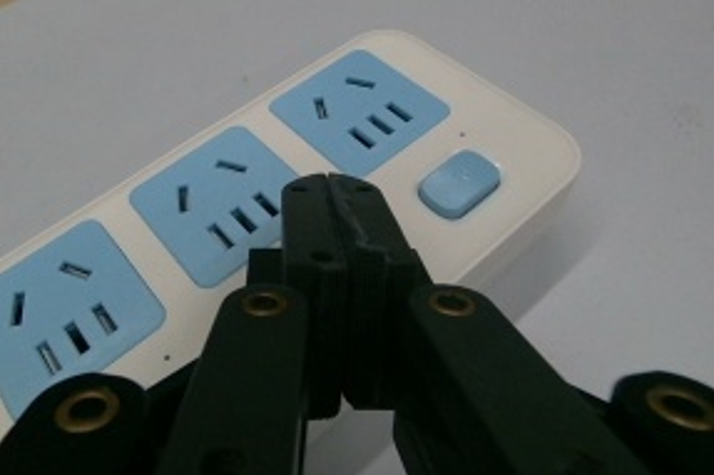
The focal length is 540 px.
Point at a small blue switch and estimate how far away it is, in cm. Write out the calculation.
Pixel: (459, 185)
Edges: (441, 166), (478, 203)
Size in the image = √((478 - 441)² + (203 - 166)²) = 52 px
Physical size ≈ 1.2 cm
Depth = focal length × physical size / size in the image = 540 × 1.2 / 52 = 12.5 cm
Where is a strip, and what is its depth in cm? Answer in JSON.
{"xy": [197, 247], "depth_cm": 11.6}
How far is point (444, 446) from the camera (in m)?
0.066
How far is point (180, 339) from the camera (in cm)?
10.5
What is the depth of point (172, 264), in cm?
11.5
